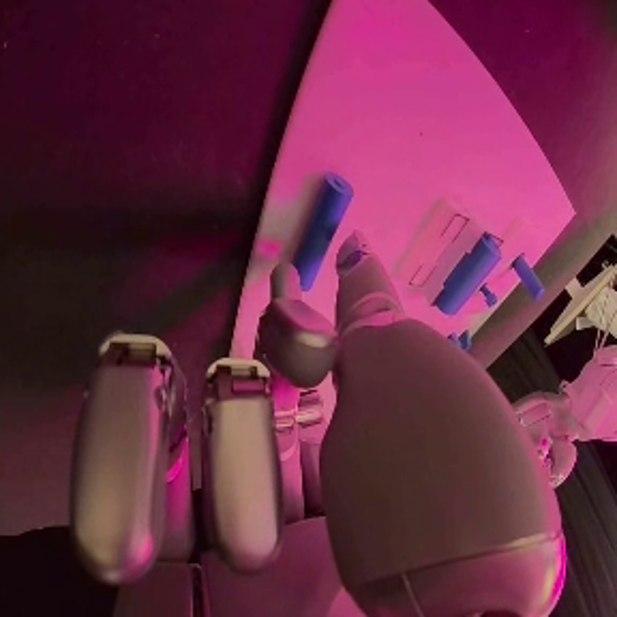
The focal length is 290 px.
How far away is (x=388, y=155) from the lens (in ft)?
0.429

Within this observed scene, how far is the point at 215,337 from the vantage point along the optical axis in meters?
0.176

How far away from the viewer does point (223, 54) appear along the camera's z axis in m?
0.084

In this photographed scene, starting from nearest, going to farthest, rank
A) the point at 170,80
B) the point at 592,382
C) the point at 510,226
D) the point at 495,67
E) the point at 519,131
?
the point at 170,80 < the point at 495,67 < the point at 519,131 < the point at 510,226 < the point at 592,382

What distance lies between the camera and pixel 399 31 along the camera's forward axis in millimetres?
91

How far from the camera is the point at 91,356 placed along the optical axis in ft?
0.467

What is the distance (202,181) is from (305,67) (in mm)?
53

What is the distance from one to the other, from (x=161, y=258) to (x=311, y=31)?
9.7 centimetres

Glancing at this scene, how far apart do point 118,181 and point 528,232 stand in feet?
1.088

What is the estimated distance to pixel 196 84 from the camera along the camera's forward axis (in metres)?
0.087

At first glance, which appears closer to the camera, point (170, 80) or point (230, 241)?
point (170, 80)

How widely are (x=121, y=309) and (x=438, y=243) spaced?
0.624 feet

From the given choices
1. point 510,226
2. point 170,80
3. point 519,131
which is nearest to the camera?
point 170,80

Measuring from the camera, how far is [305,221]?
0.140m

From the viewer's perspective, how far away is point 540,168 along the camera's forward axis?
0.585ft

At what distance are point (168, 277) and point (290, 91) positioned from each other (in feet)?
0.286

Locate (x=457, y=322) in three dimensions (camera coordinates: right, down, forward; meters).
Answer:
(0.178, 0.011, 0.319)

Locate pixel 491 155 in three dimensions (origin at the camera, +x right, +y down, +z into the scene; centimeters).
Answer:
(11.2, -8.1, 15.2)

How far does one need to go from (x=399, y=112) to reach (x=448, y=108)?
0.030 metres

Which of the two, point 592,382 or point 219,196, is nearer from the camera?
point 219,196

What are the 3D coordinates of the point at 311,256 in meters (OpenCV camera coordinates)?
(0.001, -0.020, 0.136)

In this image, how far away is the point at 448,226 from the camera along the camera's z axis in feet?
0.555

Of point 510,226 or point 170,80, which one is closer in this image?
point 170,80
